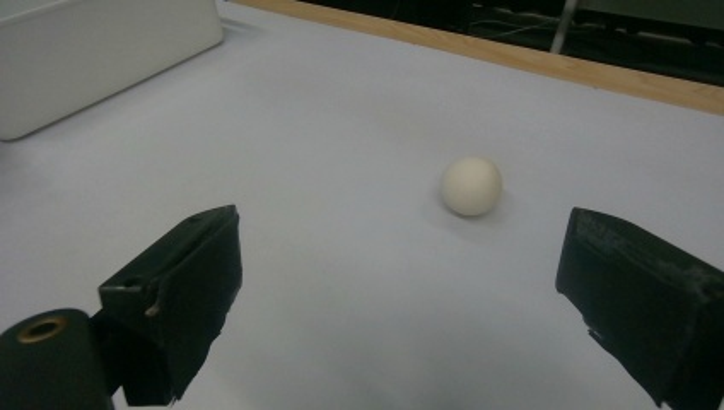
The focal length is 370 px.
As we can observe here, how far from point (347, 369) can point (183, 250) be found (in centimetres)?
15.1

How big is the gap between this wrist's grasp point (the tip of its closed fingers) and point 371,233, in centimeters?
14.6

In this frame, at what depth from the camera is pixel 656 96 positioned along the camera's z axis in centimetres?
38.0

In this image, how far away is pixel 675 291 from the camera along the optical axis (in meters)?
0.06

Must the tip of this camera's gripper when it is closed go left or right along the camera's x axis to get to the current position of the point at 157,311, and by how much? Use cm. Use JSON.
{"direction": "left", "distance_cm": 4.2}

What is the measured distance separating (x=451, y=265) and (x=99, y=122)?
14.24 inches

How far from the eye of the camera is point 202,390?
192 mm

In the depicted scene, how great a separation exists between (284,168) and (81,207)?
159mm

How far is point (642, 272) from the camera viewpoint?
0.07 metres

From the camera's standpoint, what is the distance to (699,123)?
319 mm

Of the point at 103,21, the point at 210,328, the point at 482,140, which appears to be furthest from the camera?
the point at 103,21

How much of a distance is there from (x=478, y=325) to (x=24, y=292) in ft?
0.93

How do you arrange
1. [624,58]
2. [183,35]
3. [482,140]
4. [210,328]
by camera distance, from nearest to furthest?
[210,328] < [482,140] < [183,35] < [624,58]

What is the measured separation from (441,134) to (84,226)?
11.49 inches

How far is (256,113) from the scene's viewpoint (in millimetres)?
364

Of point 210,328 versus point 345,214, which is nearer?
point 210,328

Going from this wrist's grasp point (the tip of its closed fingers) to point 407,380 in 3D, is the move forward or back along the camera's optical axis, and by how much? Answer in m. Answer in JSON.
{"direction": "forward", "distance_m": 0.079}

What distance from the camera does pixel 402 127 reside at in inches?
13.28

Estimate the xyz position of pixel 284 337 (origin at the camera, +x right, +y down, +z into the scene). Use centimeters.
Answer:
(-4.3, 7.5, 20.9)

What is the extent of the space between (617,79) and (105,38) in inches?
21.22

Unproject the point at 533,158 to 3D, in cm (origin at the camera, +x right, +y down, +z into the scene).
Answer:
(14.0, -3.8, 30.0)

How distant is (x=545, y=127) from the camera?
326 millimetres

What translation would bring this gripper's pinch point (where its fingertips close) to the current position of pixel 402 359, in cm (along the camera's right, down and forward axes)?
(1.3, 7.6, 8.6)

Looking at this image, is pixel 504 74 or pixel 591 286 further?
pixel 504 74

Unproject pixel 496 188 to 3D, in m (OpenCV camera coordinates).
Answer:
(0.087, -0.010, 0.239)

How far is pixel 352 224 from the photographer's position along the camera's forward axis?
0.862ft

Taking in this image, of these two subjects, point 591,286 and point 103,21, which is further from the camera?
point 103,21
